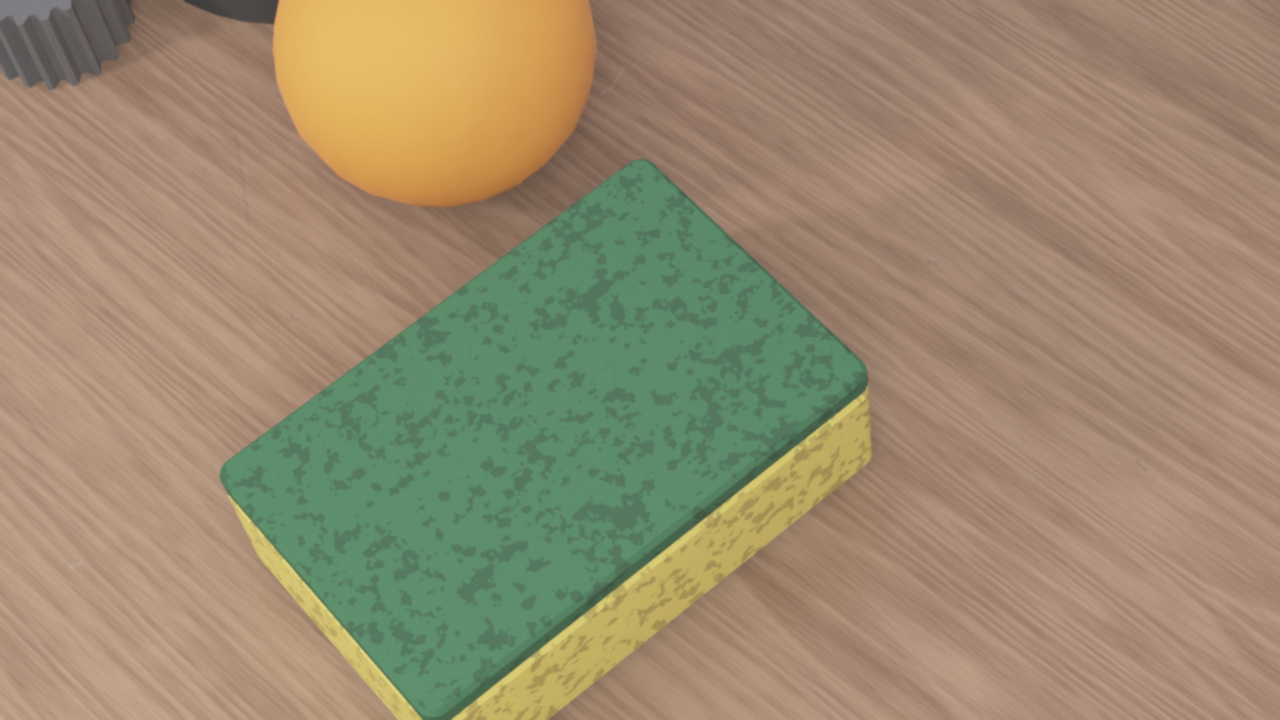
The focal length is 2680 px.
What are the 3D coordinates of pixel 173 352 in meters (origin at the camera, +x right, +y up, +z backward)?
(-0.098, 0.002, -0.564)

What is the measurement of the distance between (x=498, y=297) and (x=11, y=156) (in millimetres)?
138

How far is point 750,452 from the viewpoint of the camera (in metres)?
0.498

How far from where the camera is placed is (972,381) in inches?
21.33

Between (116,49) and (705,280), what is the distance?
16.5cm

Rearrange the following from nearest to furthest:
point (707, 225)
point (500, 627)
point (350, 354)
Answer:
point (500, 627), point (707, 225), point (350, 354)

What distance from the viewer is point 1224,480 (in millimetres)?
525

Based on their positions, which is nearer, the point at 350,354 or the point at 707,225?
the point at 707,225

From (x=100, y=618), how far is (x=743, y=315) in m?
0.142

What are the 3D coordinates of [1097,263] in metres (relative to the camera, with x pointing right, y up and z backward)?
(0.094, 0.020, -0.553)

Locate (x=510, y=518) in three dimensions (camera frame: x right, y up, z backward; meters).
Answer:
(-0.024, -0.029, -0.497)

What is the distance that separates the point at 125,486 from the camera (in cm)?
54.9

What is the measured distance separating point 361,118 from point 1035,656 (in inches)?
6.65

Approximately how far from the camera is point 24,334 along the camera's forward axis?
570 millimetres

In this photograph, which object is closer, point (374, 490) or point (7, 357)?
point (374, 490)

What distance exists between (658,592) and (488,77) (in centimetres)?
10.8

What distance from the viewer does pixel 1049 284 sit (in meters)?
0.551

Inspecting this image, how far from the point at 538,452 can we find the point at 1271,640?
143mm

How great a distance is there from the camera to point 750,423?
50.2 cm

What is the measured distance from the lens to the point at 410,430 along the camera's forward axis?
50.8 cm

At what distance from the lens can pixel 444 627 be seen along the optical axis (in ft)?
1.597

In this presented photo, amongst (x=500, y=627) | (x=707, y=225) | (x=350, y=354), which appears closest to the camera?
(x=500, y=627)
